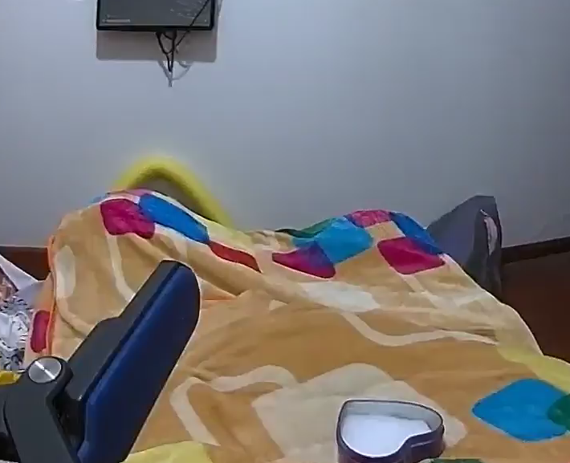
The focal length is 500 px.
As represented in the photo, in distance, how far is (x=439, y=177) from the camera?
1.830 m

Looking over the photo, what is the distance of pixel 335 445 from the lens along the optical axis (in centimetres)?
45.0

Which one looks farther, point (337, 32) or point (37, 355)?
point (337, 32)

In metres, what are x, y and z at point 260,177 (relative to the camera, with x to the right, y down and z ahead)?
(-0.086, -0.184, 1.720)

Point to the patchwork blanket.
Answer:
(282,331)

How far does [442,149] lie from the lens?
5.859 feet

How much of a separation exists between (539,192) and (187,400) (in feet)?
6.300

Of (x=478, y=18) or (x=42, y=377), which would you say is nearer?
(x=42, y=377)

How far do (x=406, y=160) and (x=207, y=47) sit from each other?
2.719ft

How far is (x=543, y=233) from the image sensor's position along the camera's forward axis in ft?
6.682

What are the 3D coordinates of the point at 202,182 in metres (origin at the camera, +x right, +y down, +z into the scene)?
(-0.286, -0.160, 1.693)

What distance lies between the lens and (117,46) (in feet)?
4.857

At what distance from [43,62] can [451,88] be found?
4.839 feet

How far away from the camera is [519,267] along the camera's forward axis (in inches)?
79.19

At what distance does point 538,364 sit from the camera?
524 millimetres

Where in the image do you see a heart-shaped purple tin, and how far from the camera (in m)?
(389,440), 0.426 m

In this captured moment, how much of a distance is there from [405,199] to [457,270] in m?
0.943

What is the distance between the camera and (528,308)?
1.705 m

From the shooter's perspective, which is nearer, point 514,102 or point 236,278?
point 236,278
